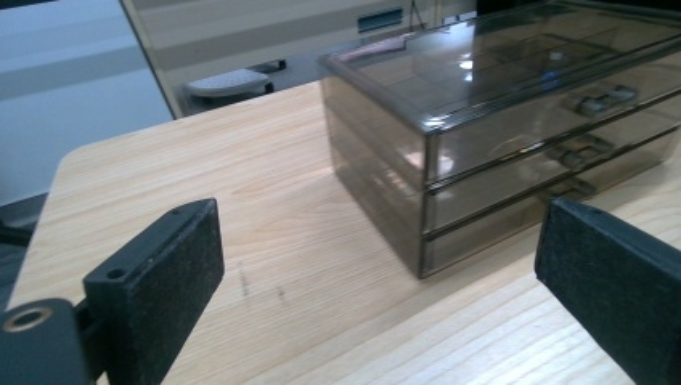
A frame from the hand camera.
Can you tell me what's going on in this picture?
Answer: A gripper's two dark fingers reach over a light wood-grain tabletop toward a translucent brown three-drawer organizer.
I'm trying to figure out if point (617,44) or point (599,324) is closer to the camera. Which?
Answer: point (599,324)
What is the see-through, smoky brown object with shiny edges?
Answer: It is a small set of stacked drawers made of tinted clear material.
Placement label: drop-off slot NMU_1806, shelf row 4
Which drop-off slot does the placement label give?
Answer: The drop-off slot is NMU_1806.
Between the drawer handles at pixel (598,101) and point (489,259), what's closest to the camera?
Answer: the drawer handles at pixel (598,101)
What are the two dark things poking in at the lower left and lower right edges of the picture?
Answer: They are the dark fingers of a gripper.
